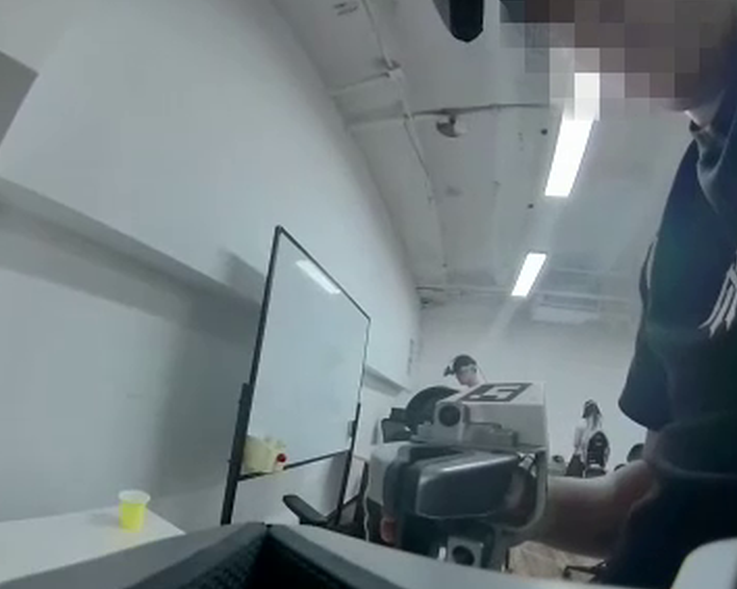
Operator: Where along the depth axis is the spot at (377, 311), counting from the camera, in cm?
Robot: 260.3 centimeters
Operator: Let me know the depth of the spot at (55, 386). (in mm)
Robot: 456 millimeters
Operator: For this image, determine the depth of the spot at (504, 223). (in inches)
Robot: 119.6 inches
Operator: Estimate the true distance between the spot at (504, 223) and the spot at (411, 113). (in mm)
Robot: 1564 millimeters
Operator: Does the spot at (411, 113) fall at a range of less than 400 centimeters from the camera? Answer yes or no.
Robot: yes
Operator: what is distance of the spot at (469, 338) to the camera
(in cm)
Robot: 441.0 centimeters
